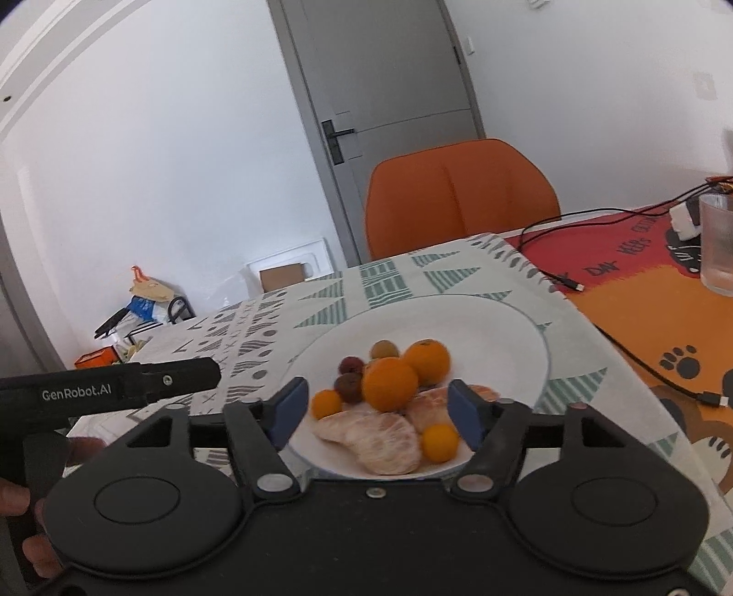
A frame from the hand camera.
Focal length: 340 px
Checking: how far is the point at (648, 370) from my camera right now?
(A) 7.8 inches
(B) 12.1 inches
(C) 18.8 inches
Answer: A
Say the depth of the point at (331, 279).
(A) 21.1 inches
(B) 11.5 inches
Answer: A
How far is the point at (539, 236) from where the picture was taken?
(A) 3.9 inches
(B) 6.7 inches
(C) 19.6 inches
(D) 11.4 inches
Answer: C
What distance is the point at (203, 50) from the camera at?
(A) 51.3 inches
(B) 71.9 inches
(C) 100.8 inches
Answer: A
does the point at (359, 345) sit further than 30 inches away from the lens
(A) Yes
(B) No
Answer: B
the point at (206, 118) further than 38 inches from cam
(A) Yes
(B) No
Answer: A
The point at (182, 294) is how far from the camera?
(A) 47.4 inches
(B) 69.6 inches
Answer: B
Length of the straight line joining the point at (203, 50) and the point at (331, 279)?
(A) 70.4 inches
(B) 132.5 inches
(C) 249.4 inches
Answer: A
